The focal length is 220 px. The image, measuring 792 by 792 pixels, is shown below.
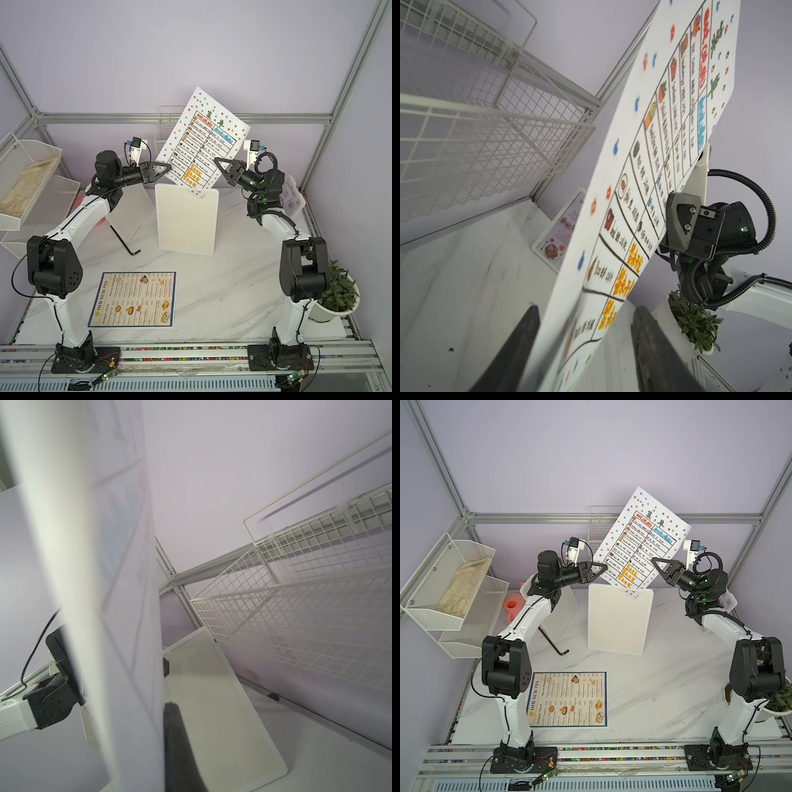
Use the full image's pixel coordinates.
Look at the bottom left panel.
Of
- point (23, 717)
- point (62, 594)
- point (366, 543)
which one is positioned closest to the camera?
point (62, 594)

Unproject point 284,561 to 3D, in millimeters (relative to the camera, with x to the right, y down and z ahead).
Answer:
(133, -50, 366)

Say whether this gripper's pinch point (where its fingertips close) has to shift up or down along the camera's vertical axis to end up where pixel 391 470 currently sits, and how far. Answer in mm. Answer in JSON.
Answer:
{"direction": "up", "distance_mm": 159}

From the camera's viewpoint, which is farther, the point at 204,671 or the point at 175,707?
the point at 204,671

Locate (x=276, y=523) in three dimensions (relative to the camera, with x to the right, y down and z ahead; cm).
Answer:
(12.1, -10.7, 36.7)

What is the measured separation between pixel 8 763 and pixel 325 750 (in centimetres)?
85.6

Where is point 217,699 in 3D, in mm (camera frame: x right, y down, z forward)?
(42, 204, 482)

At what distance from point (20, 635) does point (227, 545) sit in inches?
26.58

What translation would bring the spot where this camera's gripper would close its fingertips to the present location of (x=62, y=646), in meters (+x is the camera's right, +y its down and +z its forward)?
(-0.206, 0.030, 0.238)

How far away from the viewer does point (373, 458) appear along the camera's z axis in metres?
0.240

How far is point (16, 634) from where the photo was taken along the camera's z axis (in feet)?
2.032

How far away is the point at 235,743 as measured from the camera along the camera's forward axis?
0.477 meters

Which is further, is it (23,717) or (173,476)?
(173,476)

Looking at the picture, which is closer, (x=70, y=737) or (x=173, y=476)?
(x=173, y=476)

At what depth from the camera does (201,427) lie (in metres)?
0.373

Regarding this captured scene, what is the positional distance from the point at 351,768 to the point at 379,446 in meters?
0.464

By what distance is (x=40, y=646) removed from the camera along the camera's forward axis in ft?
2.100

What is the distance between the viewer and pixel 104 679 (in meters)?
0.045

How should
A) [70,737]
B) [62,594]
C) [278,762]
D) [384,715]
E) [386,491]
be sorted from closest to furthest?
[62,594], [386,491], [384,715], [278,762], [70,737]

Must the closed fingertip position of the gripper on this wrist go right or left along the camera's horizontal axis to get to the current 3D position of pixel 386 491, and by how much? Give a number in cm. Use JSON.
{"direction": "right", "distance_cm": 18.4}

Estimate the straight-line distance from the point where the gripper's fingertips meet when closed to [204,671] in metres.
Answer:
0.406

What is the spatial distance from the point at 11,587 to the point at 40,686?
0.459 m

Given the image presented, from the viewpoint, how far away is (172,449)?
18.17 inches

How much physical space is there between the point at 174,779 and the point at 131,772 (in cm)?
1.2

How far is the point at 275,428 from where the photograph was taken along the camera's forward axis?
28.7 centimetres

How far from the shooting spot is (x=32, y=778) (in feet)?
2.064

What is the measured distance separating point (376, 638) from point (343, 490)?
0.663ft
